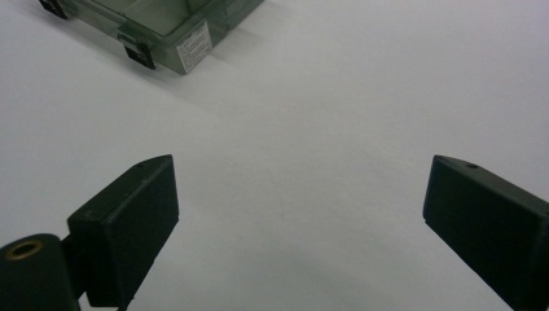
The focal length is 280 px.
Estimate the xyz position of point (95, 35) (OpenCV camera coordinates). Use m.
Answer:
(-0.166, -0.111, 0.259)

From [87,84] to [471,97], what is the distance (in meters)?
0.31

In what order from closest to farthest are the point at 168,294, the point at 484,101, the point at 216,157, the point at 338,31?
the point at 168,294 < the point at 216,157 < the point at 484,101 < the point at 338,31

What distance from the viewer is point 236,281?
0.16 m

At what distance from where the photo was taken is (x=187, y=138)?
0.21 m

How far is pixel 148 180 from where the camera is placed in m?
0.08

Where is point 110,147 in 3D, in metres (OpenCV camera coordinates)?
(-0.119, -0.006, 0.204)

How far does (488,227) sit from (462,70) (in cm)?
21.6

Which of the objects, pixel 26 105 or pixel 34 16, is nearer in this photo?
pixel 26 105

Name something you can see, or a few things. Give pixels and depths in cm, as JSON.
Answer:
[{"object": "small white label", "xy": [197, 46], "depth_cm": 22.9}]

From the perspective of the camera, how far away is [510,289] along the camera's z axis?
6.6 centimetres

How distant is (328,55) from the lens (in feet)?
0.81

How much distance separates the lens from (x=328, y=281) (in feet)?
0.53

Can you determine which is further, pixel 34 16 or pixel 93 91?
pixel 34 16

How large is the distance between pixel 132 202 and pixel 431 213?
0.294ft

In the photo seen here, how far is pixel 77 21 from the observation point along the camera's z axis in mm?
268

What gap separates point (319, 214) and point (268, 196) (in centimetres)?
3.5

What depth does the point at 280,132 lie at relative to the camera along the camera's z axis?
20.9 cm
